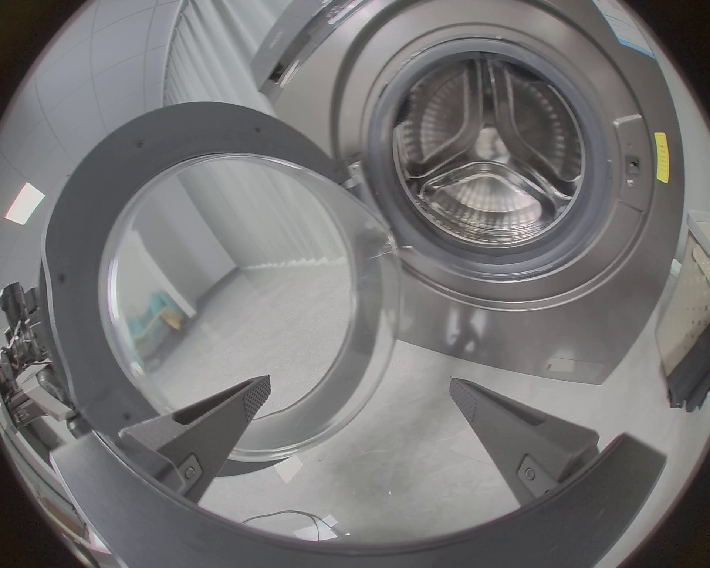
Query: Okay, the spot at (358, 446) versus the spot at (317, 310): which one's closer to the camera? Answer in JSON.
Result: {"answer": "spot at (358, 446)"}
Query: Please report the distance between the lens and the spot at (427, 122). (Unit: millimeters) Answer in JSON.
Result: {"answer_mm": 389}
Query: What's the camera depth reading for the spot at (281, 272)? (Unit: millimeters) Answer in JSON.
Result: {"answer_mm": 1884}
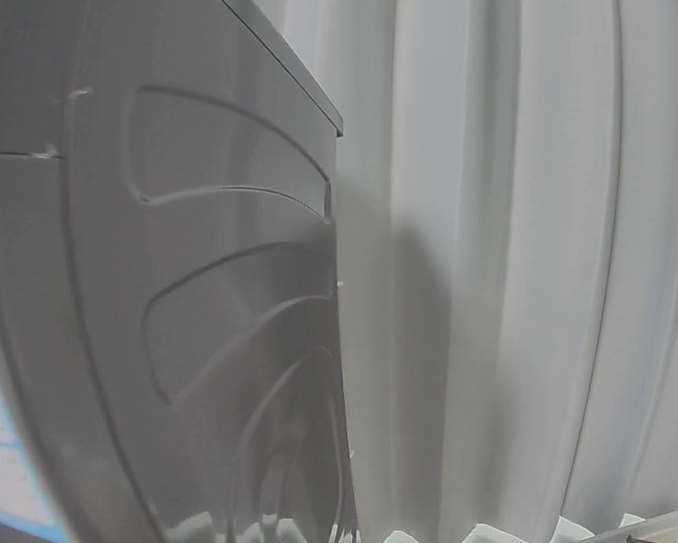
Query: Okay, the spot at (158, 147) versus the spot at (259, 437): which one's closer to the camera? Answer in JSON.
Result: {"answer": "spot at (158, 147)"}
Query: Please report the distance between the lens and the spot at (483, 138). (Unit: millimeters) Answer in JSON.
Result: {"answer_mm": 550}
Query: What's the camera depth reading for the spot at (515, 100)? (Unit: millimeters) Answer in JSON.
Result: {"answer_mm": 591}
